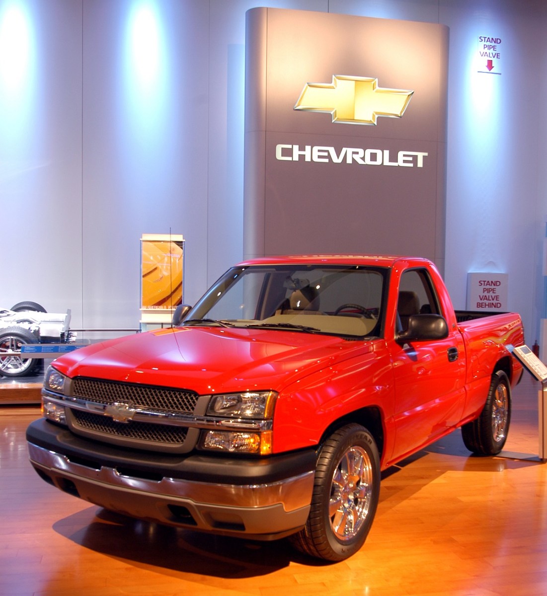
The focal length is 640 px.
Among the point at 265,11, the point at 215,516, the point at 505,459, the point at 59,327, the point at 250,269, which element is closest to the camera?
the point at 215,516

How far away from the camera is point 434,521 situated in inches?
158

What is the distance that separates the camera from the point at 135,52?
33.9ft

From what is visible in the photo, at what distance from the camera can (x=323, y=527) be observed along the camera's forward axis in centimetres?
311

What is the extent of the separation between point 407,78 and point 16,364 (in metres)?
7.17

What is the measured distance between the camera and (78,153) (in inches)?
401

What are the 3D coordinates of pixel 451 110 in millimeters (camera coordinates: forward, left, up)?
(11703, -3262, 3430)

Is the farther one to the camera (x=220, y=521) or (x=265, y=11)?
(x=265, y=11)

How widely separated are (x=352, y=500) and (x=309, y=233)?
6.78 meters

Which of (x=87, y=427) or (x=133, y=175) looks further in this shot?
(x=133, y=175)

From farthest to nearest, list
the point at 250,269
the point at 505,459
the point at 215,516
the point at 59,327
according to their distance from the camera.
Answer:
the point at 59,327
the point at 505,459
the point at 250,269
the point at 215,516

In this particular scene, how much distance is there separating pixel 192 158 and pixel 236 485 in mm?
8486

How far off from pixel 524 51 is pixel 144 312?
8758 millimetres

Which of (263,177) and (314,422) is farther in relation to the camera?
(263,177)

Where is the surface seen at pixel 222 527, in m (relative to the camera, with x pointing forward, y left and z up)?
(2.83, 0.22, -1.02)

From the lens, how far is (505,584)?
320cm

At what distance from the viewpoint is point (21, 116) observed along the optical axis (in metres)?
10.1

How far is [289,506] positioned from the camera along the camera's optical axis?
9.30 ft

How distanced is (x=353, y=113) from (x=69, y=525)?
7.87 m

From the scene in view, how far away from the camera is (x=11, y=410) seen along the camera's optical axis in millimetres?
7008

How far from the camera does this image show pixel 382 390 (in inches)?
139

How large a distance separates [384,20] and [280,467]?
9.01 meters

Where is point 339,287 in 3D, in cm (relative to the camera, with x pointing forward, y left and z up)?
(409, -42, 7)
